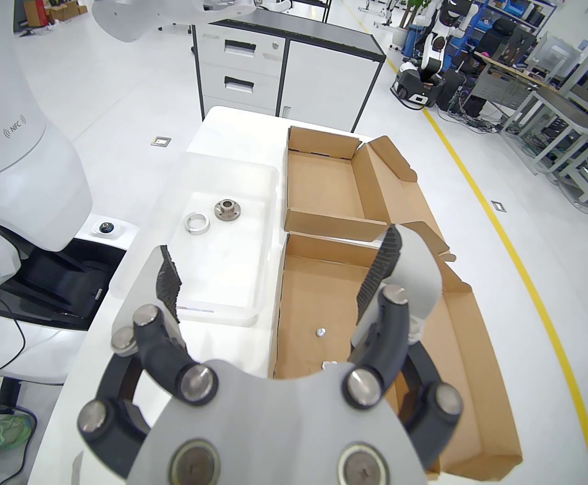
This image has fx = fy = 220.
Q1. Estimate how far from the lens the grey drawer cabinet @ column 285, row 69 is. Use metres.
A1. 0.870

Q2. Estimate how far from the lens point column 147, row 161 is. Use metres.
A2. 1.574

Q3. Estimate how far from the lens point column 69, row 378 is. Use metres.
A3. 0.281

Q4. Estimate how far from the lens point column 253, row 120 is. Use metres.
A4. 0.724

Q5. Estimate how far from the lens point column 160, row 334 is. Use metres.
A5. 0.072

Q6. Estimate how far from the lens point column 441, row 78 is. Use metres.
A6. 2.846

